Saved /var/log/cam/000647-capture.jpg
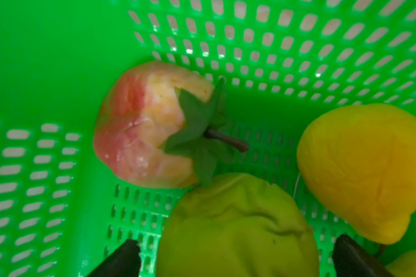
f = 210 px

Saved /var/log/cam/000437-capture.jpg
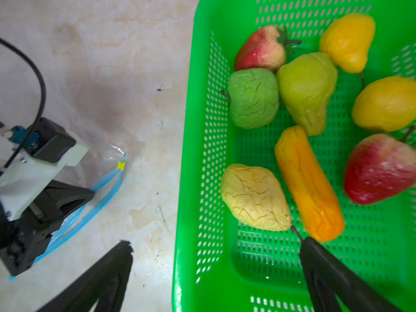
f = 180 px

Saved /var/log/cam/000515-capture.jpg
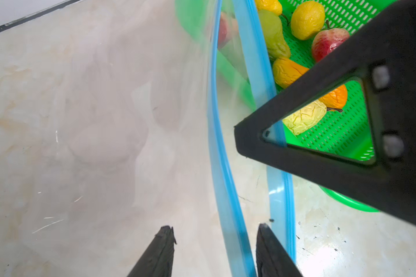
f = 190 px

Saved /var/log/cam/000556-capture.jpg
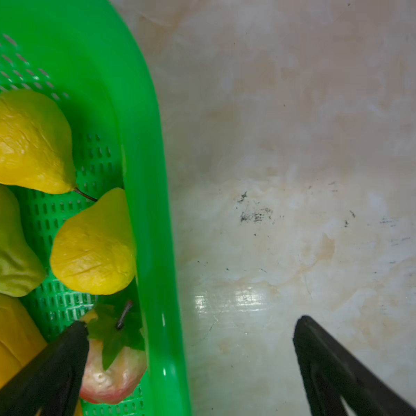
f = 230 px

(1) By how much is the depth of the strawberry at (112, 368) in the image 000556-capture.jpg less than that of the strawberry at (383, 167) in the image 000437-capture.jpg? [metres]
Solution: 0.031 m
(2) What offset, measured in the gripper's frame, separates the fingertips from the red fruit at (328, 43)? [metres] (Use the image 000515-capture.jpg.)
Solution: right 0.191 m, up 0.059 m and forward 0.271 m
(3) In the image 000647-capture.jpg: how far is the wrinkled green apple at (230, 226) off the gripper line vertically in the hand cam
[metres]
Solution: up 0.024 m
